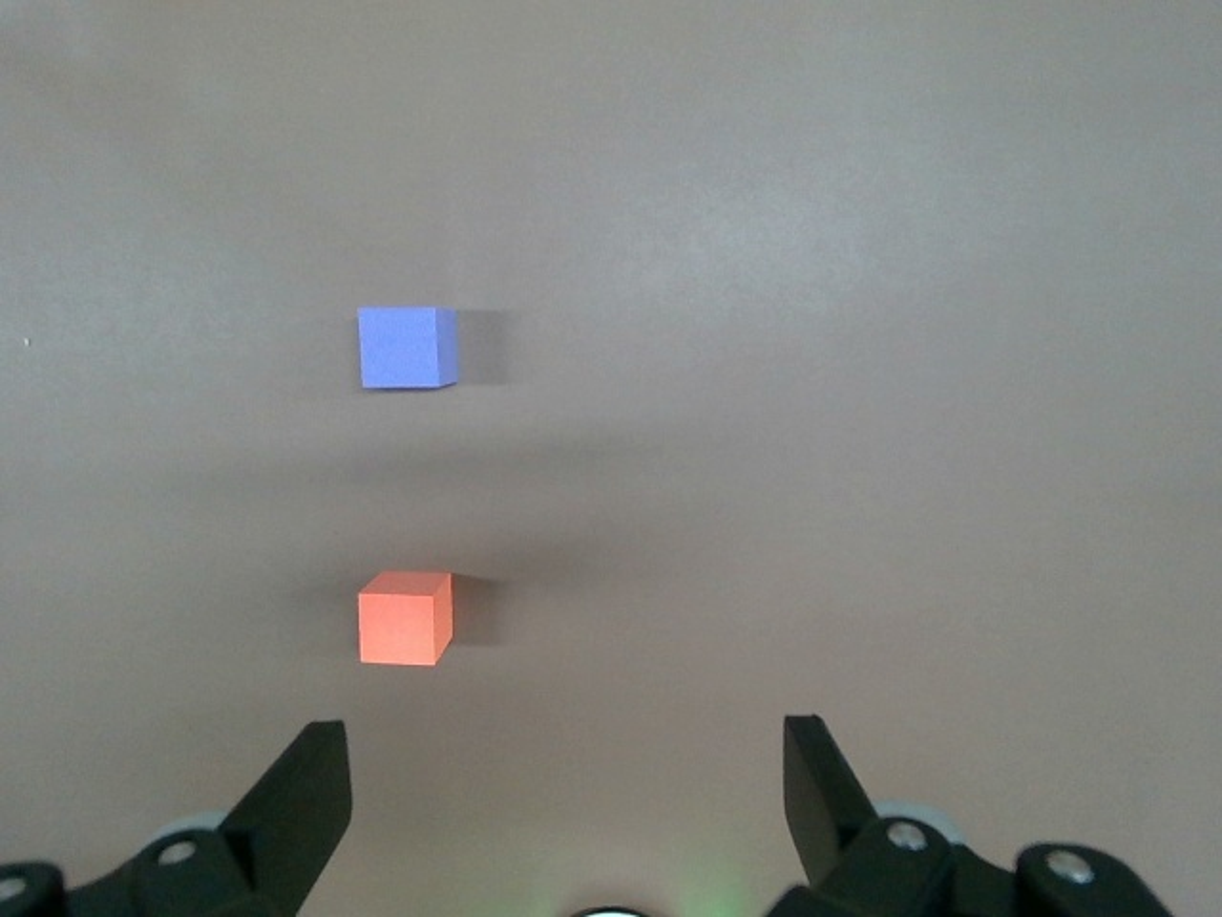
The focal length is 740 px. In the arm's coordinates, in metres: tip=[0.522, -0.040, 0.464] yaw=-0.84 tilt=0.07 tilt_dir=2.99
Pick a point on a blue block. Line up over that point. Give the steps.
Blue block: at (409, 342)
Where the gripper would land: (629, 441)
Error right in the picture ≈ -0.163 m
Error up in the picture ≈ 0.085 m
Picture right, in the arm's axes = (cos(yaw), sin(yaw)) = (cos(-0.84), sin(-0.84)) = (0.667, -0.745)
Picture up, in the arm's axes = (-sin(yaw), cos(yaw)) = (0.745, 0.667)
Move = error right × picture right + error up × picture up = -0.163 × (0.667, -0.745) + 0.085 × (0.745, 0.667) = (-0.045, 0.178) m
New position = tip + move = (0.522, -0.040) + (-0.045, 0.178) = (0.477, 0.138) m
Length of the move = √((-0.045)² + 0.178²) = 0.184 m
Lined up to begin with (within 0.02 m)? 0.184 ≥ 0.02, so no
